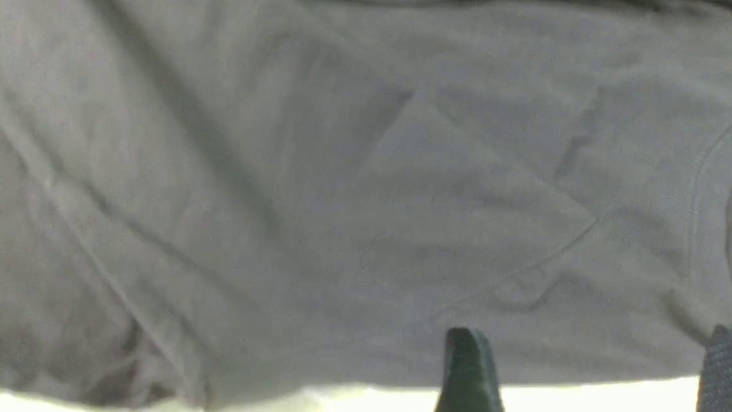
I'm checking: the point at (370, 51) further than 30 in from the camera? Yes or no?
no
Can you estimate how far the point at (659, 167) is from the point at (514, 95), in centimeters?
8.4 cm
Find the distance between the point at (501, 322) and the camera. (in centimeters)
28.2 cm
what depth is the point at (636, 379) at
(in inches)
11.3 in
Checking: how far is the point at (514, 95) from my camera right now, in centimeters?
29.3 cm
